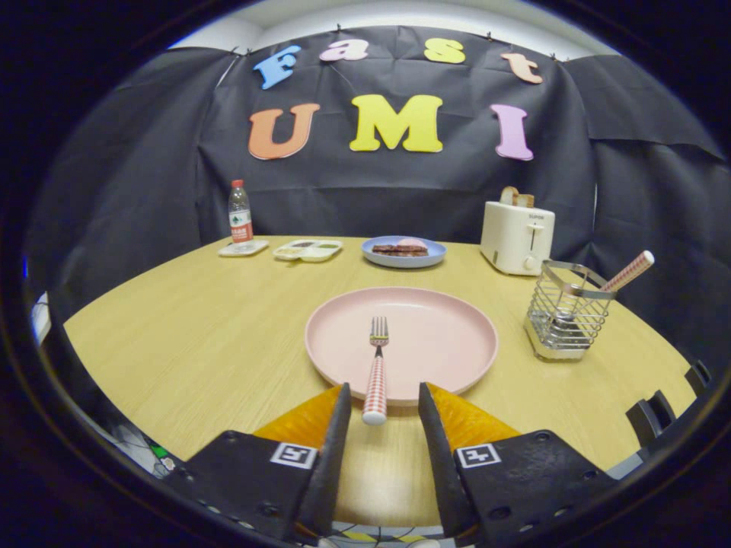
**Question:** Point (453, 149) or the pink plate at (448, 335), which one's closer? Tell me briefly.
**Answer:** The pink plate at (448, 335) is closest.

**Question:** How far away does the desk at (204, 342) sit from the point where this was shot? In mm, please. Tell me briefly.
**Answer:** Maybe 236 mm.

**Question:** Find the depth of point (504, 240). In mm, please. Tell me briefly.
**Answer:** 457 mm, roughly.

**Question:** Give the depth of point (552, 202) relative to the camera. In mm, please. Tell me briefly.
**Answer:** Roughly 729 mm.

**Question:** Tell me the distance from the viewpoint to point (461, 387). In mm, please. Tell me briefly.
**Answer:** It's roughly 151 mm from the lens.

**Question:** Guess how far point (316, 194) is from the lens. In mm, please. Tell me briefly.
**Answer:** 861 mm or so.

